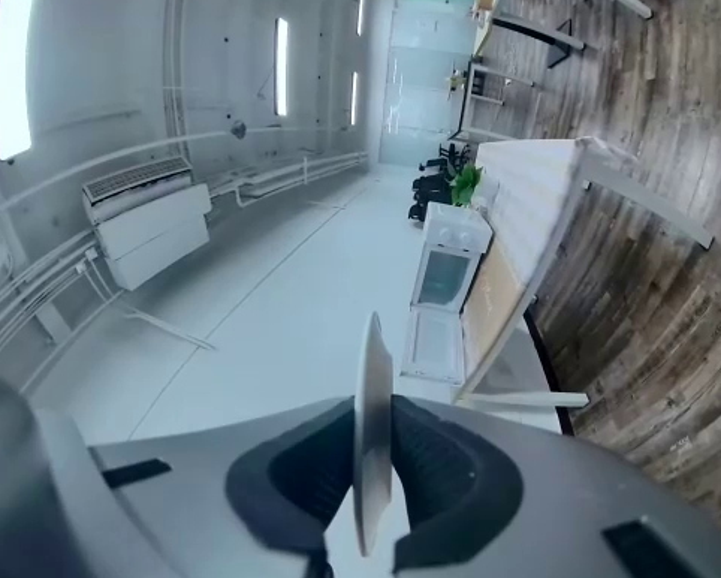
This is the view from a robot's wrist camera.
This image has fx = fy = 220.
What's the range from the camera to the spot at pixel [210, 171]?
A: 1.33m B: 2.43m
B: 2.43m
Depth ordering question: the spot at pixel [280, 285] in front of the spot at pixel [453, 151] relative to the camera?
A: Yes B: No
A: Yes
0.7m: is the spot at pixel [566, 291] farther than that from the camera?
A: No B: Yes
B: Yes
is the spot at pixel [271, 123] closer than 6.7m to the camera
A: Yes B: No
A: Yes
